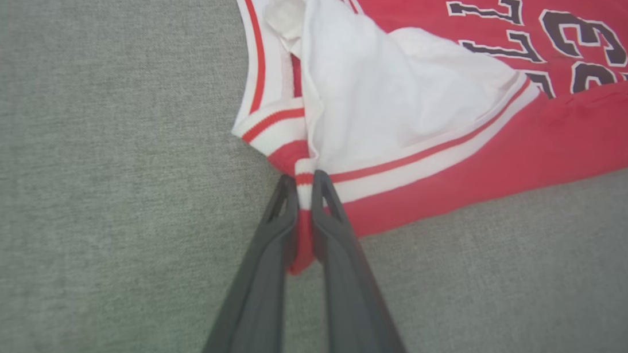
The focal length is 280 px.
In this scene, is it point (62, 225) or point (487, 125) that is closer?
point (62, 225)

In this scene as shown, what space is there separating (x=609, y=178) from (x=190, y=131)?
25.2cm

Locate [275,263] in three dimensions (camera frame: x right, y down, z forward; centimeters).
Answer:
(-0.9, 2.1, 6.9)

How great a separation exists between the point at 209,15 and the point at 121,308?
145mm

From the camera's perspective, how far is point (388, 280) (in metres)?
0.13

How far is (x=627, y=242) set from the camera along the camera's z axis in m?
0.17

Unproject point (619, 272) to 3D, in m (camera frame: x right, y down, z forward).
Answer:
(0.186, 0.059, 0.163)

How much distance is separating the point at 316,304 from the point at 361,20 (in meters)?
0.13

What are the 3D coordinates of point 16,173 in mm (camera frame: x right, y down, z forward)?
(-125, -1, 113)

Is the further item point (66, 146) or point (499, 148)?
point (499, 148)

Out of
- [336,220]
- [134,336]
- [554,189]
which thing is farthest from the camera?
[554,189]

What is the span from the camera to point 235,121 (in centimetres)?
13.3

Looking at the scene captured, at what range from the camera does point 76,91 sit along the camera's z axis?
0.12 m

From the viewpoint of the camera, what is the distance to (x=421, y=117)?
132mm

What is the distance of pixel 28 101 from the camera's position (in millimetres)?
120

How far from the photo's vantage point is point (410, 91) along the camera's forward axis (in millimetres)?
129

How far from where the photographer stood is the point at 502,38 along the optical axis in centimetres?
17.9

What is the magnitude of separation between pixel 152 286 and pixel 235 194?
0.159 ft

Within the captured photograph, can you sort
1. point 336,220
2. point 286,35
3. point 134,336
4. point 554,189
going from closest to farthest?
point 336,220 < point 134,336 < point 286,35 < point 554,189

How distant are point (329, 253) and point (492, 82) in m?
0.13

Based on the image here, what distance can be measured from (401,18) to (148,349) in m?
0.21

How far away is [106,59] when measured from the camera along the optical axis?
5.17 inches

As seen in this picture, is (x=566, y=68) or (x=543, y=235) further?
(x=566, y=68)
